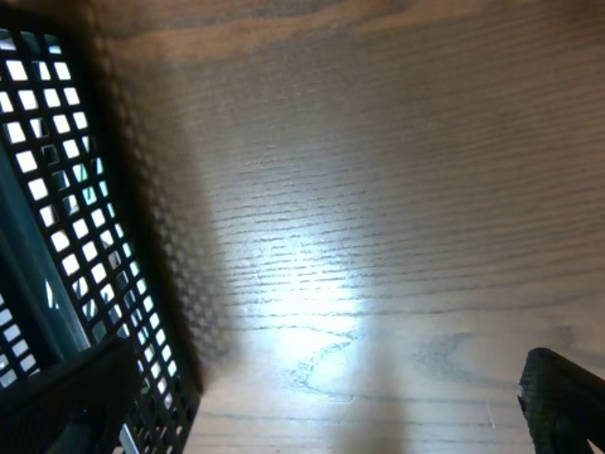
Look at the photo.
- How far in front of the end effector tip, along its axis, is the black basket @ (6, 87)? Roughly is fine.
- Roughly 10 cm.
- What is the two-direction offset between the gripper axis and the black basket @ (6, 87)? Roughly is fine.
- Move 13 cm to the left and 5 cm up.
